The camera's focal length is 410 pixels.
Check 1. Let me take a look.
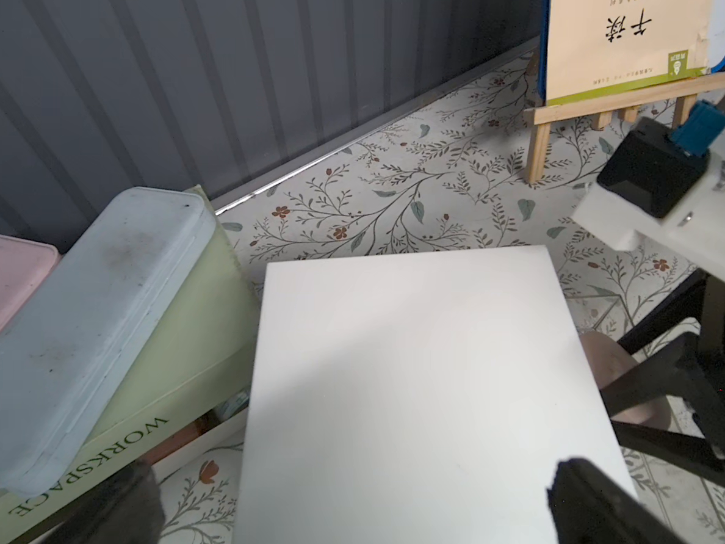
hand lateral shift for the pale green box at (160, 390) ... left 0.12 m
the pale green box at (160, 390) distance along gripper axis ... 0.13 m
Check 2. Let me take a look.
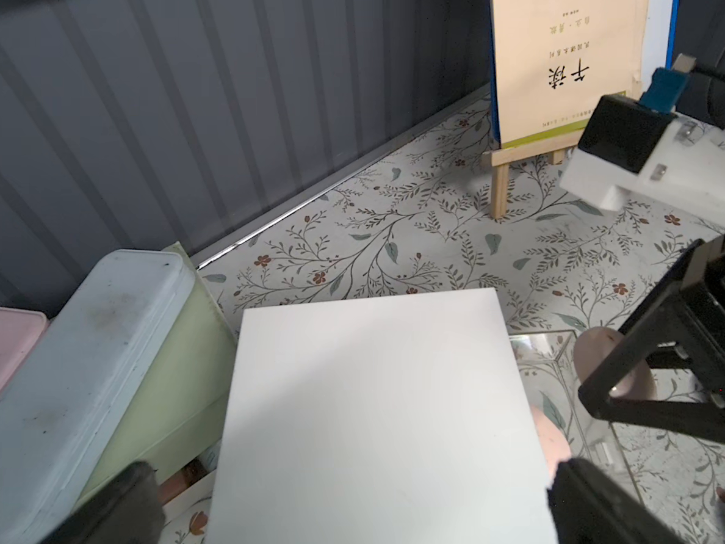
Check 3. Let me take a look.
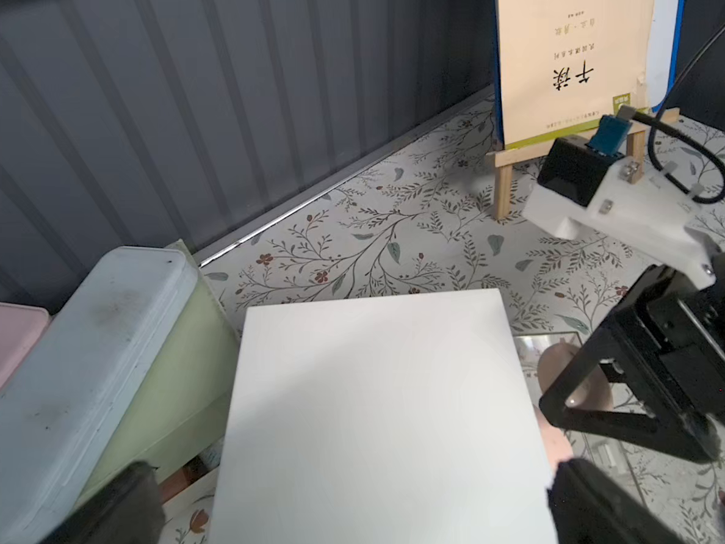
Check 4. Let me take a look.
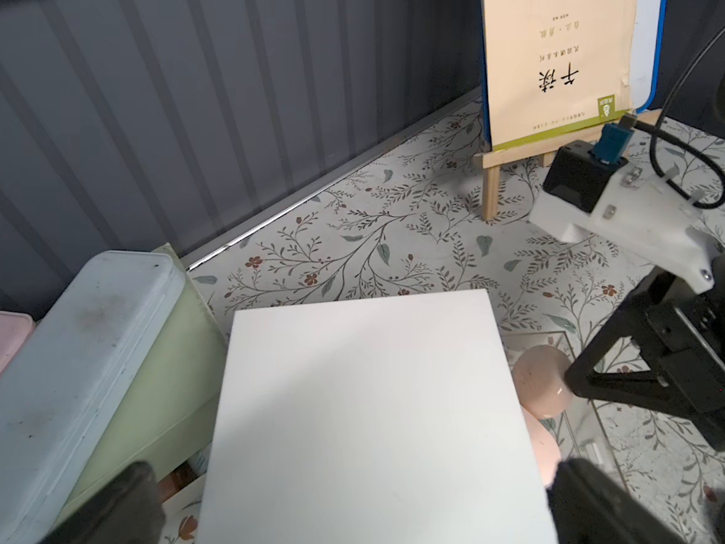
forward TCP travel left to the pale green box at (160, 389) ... 0.16 m
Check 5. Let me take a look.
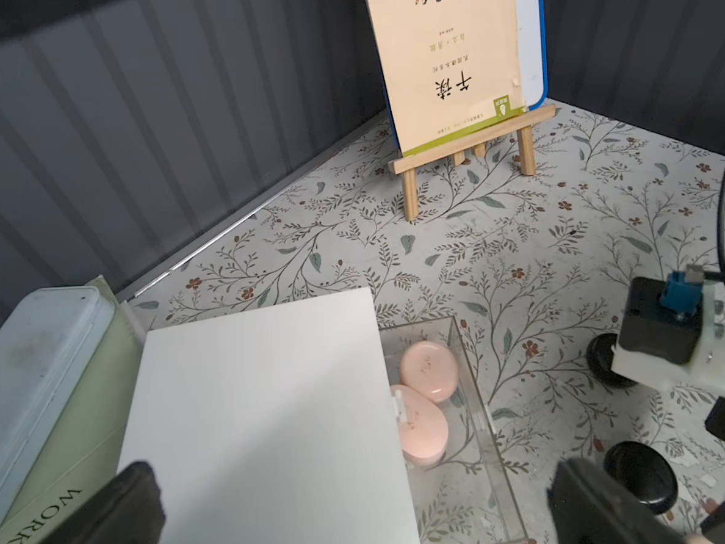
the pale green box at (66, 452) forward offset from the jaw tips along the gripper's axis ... 0.14 m
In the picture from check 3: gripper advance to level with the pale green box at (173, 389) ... 0.16 m
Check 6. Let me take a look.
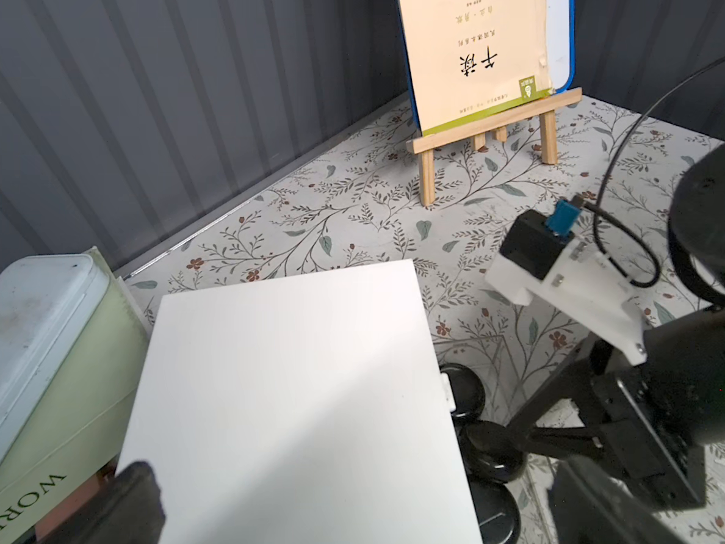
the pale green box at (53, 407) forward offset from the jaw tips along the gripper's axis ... 0.14 m
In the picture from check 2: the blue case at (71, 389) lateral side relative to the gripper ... left
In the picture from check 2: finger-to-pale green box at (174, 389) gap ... 0.24 m
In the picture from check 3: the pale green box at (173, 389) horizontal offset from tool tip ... left 0.13 m
